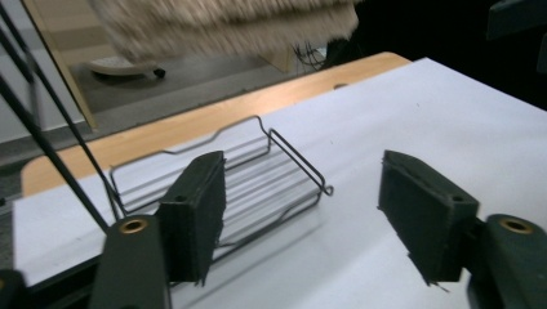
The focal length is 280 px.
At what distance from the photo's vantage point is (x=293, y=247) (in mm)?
297

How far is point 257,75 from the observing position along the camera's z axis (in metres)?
1.78

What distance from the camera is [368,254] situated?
0.30 meters

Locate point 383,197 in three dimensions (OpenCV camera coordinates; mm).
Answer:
(37, 14, 93)

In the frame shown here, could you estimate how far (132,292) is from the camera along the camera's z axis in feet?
0.16

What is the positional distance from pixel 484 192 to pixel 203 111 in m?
0.44

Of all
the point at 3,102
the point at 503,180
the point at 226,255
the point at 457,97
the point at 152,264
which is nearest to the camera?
the point at 152,264

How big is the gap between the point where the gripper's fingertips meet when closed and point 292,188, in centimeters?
24.5

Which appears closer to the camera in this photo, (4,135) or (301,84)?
(301,84)

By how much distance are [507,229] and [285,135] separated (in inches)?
14.71

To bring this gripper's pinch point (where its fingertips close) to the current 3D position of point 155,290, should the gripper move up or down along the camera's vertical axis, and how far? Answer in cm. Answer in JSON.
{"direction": "down", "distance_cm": 1.6}

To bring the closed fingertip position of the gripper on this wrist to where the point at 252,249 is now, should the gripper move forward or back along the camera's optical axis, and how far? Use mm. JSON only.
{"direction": "forward", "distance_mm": 181}

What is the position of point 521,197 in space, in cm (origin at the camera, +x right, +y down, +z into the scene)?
(32.3, 5.6, 36.2)

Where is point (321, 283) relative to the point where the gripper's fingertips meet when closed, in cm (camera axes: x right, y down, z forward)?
(3.7, 11.8, 15.8)

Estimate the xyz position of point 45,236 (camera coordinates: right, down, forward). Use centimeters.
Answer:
(-24.1, 8.6, 29.3)

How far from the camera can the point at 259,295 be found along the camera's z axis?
0.856 ft

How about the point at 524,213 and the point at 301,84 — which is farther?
the point at 301,84

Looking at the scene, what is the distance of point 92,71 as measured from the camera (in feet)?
5.61

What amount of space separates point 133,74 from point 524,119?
1724 mm

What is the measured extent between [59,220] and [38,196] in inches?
2.13

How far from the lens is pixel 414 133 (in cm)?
45.1

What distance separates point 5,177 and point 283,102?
4.065ft

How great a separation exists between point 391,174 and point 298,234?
23.6 centimetres

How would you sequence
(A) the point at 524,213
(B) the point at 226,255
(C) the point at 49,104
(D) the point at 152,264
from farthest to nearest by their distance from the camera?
1. (C) the point at 49,104
2. (A) the point at 524,213
3. (B) the point at 226,255
4. (D) the point at 152,264

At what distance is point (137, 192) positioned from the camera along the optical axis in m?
0.34

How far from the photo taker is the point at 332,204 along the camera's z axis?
341 millimetres

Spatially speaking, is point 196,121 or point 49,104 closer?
point 196,121
